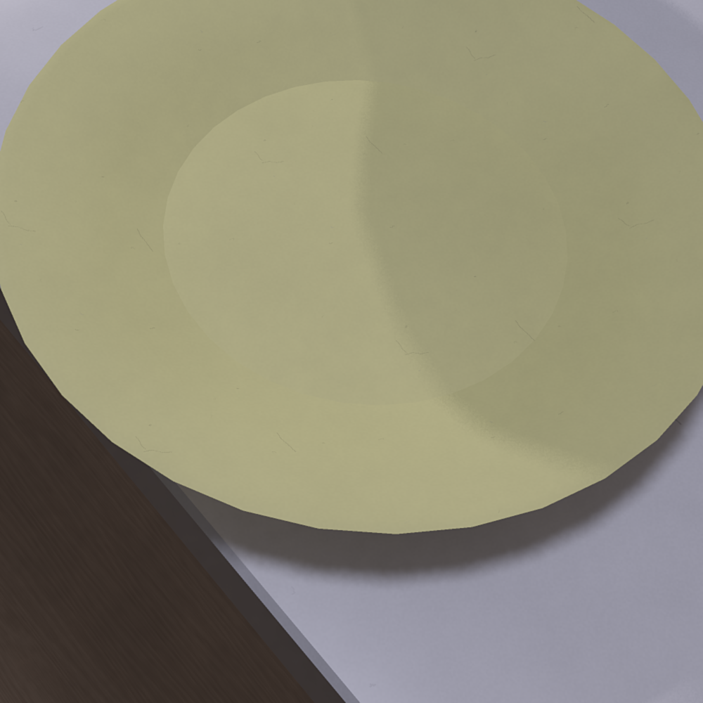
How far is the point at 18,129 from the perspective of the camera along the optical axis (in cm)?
31.2

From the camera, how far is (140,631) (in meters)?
1.022

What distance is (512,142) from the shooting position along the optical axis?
1.138ft

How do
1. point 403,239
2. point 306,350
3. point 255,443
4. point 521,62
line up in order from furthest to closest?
point 521,62, point 403,239, point 306,350, point 255,443

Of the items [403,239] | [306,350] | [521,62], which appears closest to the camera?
[306,350]

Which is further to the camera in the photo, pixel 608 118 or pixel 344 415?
pixel 608 118

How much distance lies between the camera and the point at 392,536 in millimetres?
283

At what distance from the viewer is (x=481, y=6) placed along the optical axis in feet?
1.174

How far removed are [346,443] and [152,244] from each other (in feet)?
0.261

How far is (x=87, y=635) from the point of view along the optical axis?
1017 millimetres

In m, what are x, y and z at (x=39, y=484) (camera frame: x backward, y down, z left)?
(-1.086, 0.123, 0.287)

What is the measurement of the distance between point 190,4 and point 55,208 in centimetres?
8.2

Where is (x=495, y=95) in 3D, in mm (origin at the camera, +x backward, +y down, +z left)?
(-352, -76, -43)

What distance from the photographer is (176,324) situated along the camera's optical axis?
0.993 feet

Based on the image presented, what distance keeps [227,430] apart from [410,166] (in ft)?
0.341

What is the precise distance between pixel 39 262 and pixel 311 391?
0.247 feet

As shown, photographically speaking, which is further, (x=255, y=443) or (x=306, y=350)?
(x=306, y=350)

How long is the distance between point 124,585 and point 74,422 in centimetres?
17.2

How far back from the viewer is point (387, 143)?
343mm

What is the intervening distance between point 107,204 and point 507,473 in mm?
129

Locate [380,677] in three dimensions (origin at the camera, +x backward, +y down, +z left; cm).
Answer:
(-26.5, 7.3, -0.7)

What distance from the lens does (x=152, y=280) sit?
0.309 metres
